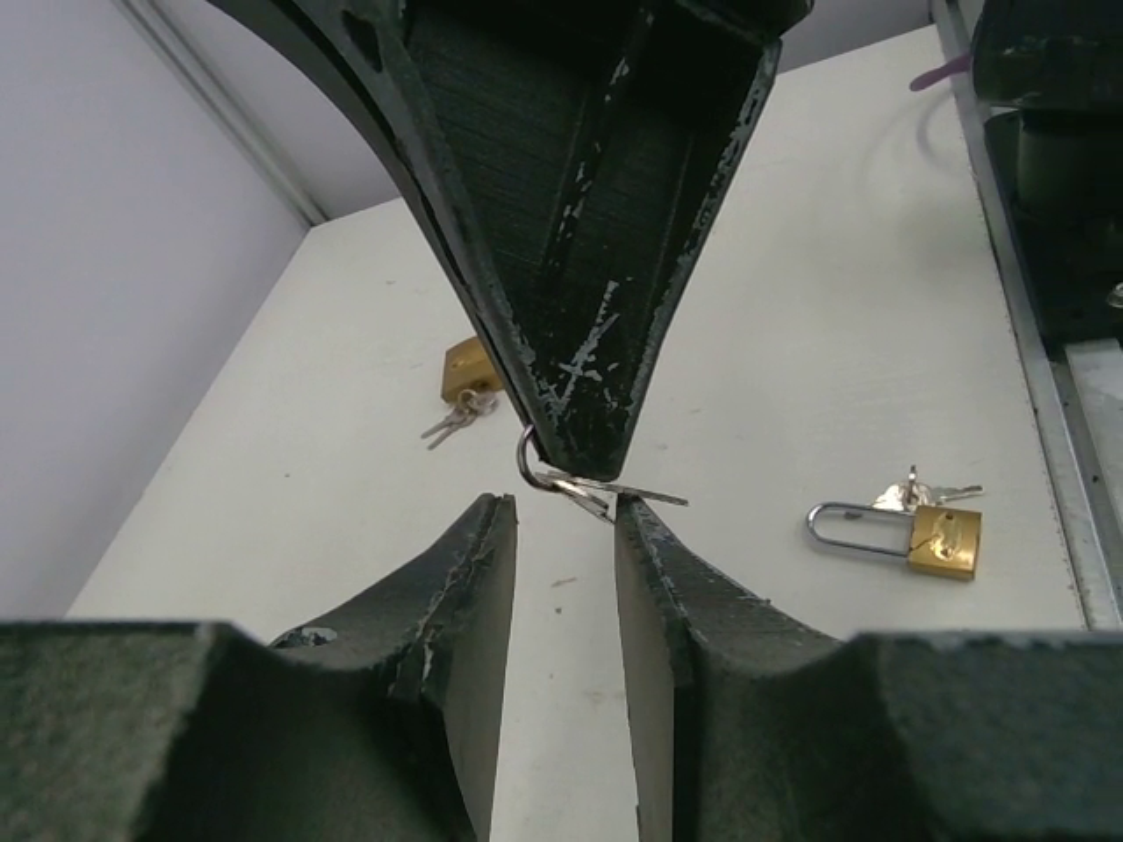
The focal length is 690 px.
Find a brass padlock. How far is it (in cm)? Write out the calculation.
Position in the image: (944, 535)
Edges: (808, 519), (978, 547)
Size in the image = √((978 - 808)² + (547 - 519)²) = 172 px
True size ≈ 7.4 cm
Depth = focal length · true size / size in the image = 690 · 7.4 / 172 = 29.7 cm
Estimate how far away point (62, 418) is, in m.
0.607
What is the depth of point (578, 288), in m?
0.122
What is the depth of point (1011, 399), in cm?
33.2
